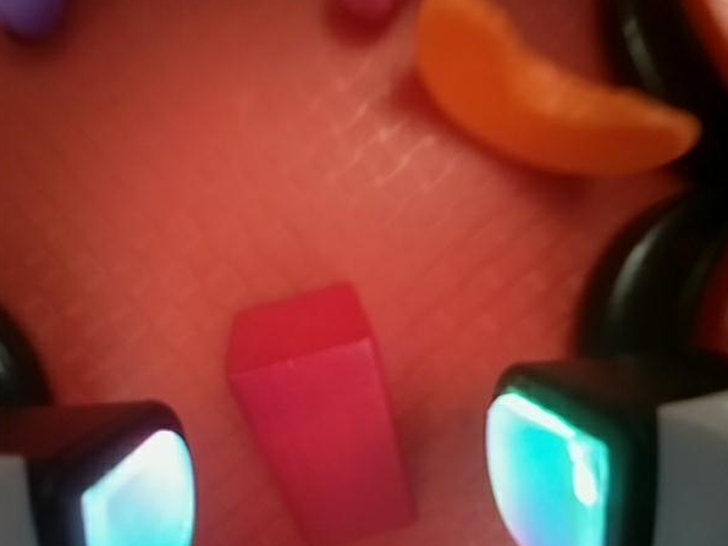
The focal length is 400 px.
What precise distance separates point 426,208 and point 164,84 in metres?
0.072

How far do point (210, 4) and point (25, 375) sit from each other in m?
0.102

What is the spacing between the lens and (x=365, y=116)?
0.333 ft

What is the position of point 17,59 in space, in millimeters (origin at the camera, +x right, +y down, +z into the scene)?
(-90, -56, 92)

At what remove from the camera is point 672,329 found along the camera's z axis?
8.5cm

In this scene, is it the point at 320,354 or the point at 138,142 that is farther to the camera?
the point at 138,142

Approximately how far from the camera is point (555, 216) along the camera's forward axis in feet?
0.349

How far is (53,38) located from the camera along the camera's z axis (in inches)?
3.66

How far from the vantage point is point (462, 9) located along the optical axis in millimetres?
77

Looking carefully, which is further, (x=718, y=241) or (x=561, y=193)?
(x=561, y=193)

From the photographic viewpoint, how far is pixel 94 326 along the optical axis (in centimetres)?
9.3

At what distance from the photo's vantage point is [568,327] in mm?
106

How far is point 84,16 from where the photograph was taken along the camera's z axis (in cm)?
9.4

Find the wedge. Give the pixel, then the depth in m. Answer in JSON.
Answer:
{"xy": [320, 413], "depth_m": 0.080}

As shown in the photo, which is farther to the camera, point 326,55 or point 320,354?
point 326,55

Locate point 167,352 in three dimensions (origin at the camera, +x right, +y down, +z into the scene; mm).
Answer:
(-48, 19, 95)

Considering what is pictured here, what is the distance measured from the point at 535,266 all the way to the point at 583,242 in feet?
0.050

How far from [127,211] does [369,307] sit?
0.209 ft
